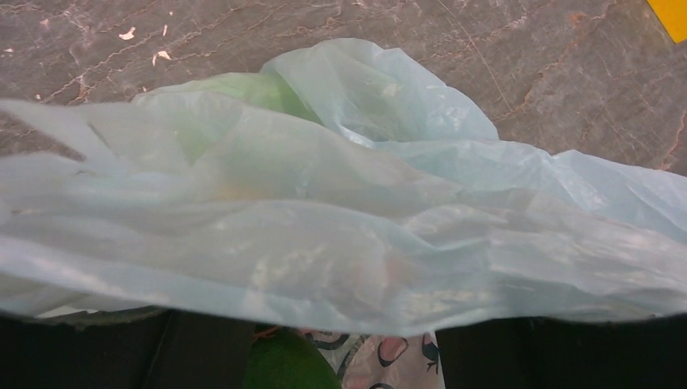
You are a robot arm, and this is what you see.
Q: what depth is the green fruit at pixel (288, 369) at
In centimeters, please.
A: about 17 cm
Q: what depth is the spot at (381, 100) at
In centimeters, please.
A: about 18 cm
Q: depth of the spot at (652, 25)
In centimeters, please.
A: about 32 cm
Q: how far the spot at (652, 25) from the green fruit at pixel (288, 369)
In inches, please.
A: about 17 in
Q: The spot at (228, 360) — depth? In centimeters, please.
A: about 10 cm
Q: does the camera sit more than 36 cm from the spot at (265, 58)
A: no
